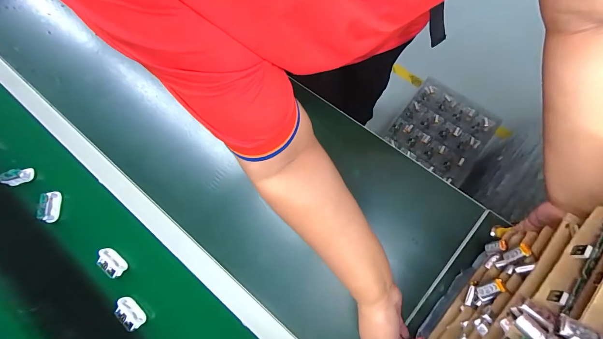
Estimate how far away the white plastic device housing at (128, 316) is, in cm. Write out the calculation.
Opposite edges: (117, 299), (140, 326)
Actual size ~ 6.1 cm
Size in pixels = sqrt((140 - 117)**2 + (326 - 299)**2) = 35 px
Focal length ~ 290 px
Depth = focal length * actual size / size in pixels = 290 * 6.1 / 35 = 50.5 cm
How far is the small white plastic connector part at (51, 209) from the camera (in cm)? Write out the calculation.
Opposite edges: (49, 191), (49, 223)
Actual size ~ 6.2 cm
Size in pixels = 223 - 191 = 32 px
Depth = focal length * actual size / size in pixels = 290 * 6.2 / 32 = 56.2 cm
